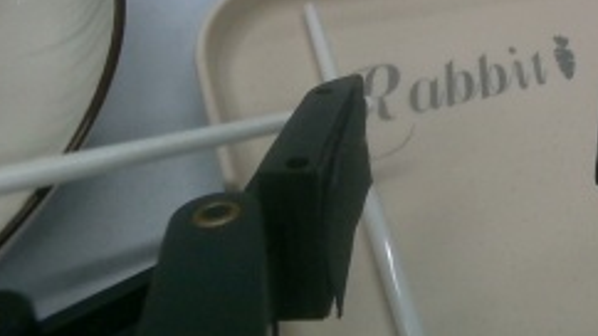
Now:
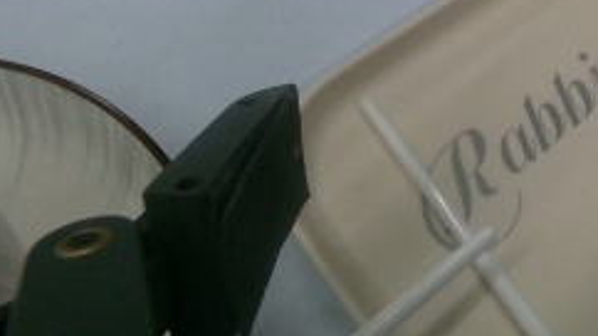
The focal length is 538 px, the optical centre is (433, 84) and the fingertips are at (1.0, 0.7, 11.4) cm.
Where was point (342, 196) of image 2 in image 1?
[253, 68]
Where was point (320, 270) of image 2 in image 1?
[202, 90]
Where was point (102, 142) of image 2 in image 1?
out of view
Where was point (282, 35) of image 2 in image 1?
out of view
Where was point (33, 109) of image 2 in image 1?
out of view
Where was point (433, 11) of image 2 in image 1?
out of view
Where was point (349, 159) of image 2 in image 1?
[275, 45]
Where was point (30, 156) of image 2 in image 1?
out of view
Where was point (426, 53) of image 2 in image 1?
out of view
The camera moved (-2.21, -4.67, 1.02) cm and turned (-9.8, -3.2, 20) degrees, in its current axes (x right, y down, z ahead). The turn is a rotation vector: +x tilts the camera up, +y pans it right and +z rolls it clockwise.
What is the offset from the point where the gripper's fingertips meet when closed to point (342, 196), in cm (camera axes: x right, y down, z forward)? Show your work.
Same point in image 1: (253, 68)
Lens distortion: small
Without the rotation = (253, 68) rotated by (9.8, 3.2, -20) degrees = (273, 35)
Shift in y = 35 - 196 = -161 px
Pixels from centre = 35 - 84 = -49 px
Depth = (focal length * move down - pixels from centre * move ahead) / shift = (538 * (-4.67) - (-49) * 1.02) / (-161) = (-2512.46 - (-49.98)) / (-161) = -2462.48 / (-161) = 15.3 cm
Right of the camera = (x - centre x) * depth / focal length = (342 - 433) * 15.3 / 538 = -2.6 cm
Down from the camera = (y - centre y) * depth / focal length = (196 - 84) * 15.3 / 538 = 3.2 cm
From the fingertips = (right, down, depth) - fingertips = (-2.6, 3.2, 15.3) - (1.0, 0.7, 11.4) = (-3.6, 2.5, 3.9) cm
If I closed now, would that point be between the fingertips? no
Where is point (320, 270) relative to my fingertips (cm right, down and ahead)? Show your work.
Same point in image 1: (202, 90)
Lens distortion: small
Without the rotation = (202, 90) rotated by (9.8, 3.2, -20) degrees = (236, 72)
Shift in y = 72 - 270 = -198 px
Pixels from centre = 72 - 84 = -12 px
Depth = (focal length * move down - pixels from centre * move ahead) / shift = (538 * (-4.67) - (-12) * 1.02) / (-198) = (-2512.46 - (-12.24)) / (-198) = -2500.22 / (-198) = 12.6 cm
Right of the camera = (x - centre x) * depth / focal length = (320 - 433) * 12.6 / 538 = -2.6 cm
Down from the camera = (y - centre y) * depth / focal length = (270 - 84) * 12.6 / 538 = 4.4 cm
From the fingertips = (right, down, depth) - fingertips = (-2.6, 4.4, 12.6) - (1.0, 0.7, 11.4) = (-3.6, 3.7, 1.2) cm
If I closed now, would that point be between the fingertips? no
